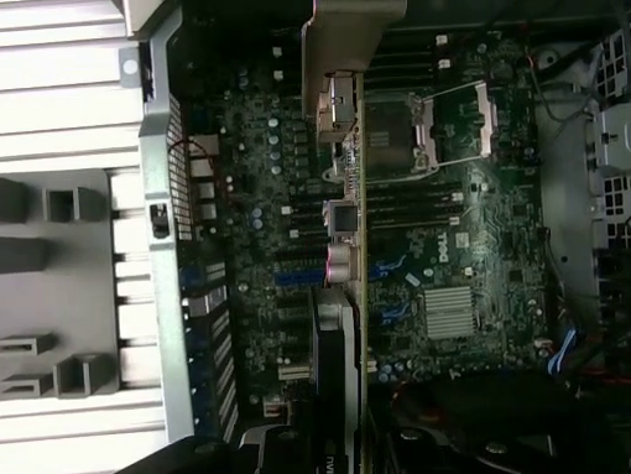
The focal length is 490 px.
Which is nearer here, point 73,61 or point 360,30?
point 360,30

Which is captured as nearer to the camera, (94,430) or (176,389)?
(176,389)

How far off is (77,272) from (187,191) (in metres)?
0.146

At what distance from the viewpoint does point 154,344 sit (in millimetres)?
450

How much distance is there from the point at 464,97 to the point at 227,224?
0.240 metres

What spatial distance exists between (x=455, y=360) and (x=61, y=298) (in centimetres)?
36.5

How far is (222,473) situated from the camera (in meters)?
0.097

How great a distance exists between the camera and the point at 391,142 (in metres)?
0.435

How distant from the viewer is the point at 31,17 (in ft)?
1.478

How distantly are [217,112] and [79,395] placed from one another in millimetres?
272

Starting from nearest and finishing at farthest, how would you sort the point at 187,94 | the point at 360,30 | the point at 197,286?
1. the point at 360,30
2. the point at 197,286
3. the point at 187,94

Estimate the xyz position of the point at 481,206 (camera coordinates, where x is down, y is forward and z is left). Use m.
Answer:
(-0.027, 0.438, -0.149)

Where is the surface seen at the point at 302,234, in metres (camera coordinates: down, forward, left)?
(-0.002, 0.427, 0.011)

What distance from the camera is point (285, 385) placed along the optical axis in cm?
43.1

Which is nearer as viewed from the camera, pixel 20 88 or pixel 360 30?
pixel 360 30

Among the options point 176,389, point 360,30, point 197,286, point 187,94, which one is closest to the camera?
point 360,30

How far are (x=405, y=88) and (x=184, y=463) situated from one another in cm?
40.0

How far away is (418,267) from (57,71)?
1.240 ft

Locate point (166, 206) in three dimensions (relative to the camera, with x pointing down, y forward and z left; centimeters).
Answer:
(-1.8, 28.2, 8.6)

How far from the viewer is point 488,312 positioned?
43.7cm

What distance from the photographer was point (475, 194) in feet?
1.438

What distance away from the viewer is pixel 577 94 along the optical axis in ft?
1.494

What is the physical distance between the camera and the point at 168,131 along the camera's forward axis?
29.2 cm
